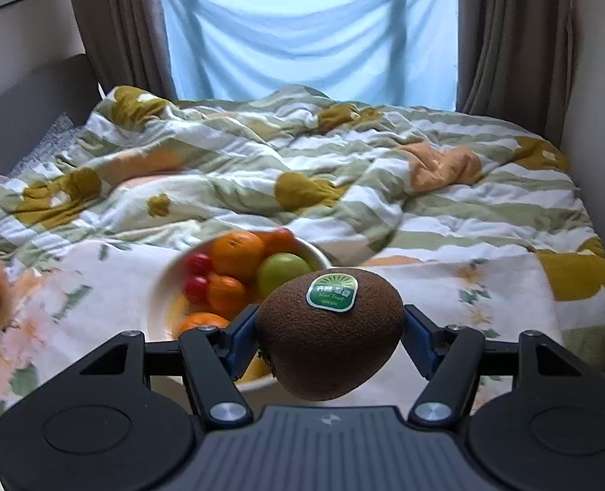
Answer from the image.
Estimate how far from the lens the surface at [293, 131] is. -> 1063mm.
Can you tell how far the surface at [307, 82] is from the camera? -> 1417mm.
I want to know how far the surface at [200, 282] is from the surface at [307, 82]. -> 1313mm.
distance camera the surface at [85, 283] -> 407mm.
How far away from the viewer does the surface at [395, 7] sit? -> 1111mm.
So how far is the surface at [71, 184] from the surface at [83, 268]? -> 683mm.
